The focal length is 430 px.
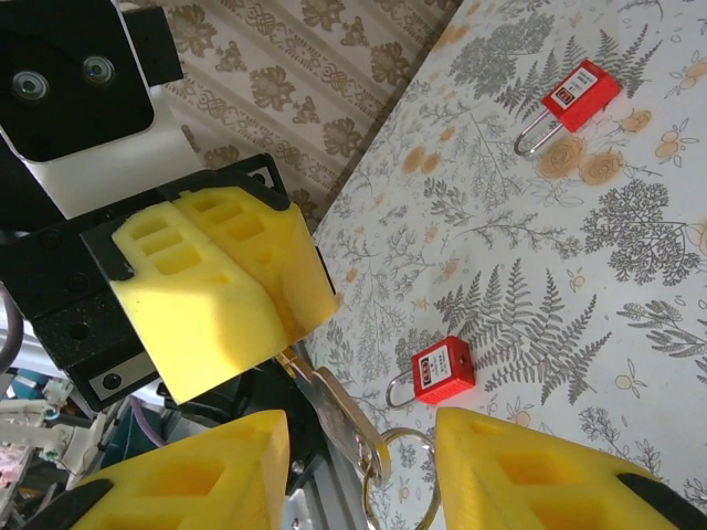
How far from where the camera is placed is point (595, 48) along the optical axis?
1.217ft

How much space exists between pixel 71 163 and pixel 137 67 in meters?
0.036

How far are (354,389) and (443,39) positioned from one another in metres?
0.506

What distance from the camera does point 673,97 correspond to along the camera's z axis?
29.3 centimetres

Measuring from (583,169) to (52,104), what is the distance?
0.332 m

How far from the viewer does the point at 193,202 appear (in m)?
0.126

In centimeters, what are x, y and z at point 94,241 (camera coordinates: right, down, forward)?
(-7.0, -0.6, 11.4)

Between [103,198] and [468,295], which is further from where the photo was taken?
[468,295]

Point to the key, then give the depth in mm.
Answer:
(331, 406), 91 mm

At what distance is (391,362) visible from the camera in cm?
40.7

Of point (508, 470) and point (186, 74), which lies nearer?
point (508, 470)

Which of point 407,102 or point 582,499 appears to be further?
point 407,102

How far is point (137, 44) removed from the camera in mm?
134

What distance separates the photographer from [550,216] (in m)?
0.333

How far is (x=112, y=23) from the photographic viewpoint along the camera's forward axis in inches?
4.90

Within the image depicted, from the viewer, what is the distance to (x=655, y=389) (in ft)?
0.750

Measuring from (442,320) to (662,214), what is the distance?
18.0 cm

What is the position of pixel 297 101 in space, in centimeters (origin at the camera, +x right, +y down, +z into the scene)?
(-9.4, -26.0, 68.3)
